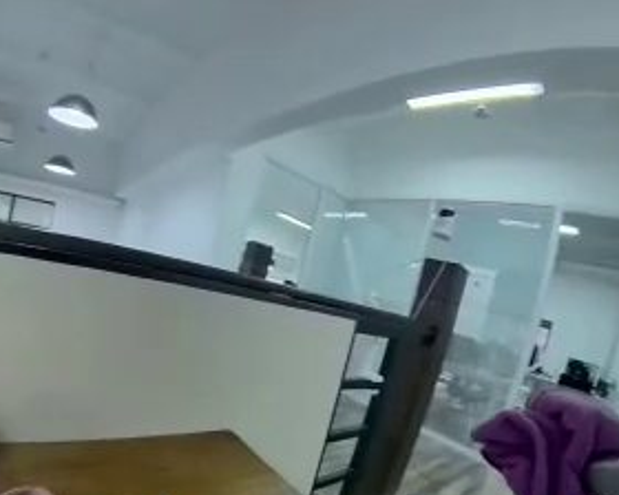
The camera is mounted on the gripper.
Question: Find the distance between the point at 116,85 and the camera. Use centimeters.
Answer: 410.7 cm

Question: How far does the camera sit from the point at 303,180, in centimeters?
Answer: 433.2 cm

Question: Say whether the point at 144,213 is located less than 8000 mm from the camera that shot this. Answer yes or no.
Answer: Yes

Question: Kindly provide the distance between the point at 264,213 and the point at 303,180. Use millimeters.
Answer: 715 mm

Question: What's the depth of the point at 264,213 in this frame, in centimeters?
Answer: 402.2 cm

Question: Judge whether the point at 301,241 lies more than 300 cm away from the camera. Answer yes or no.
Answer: Yes

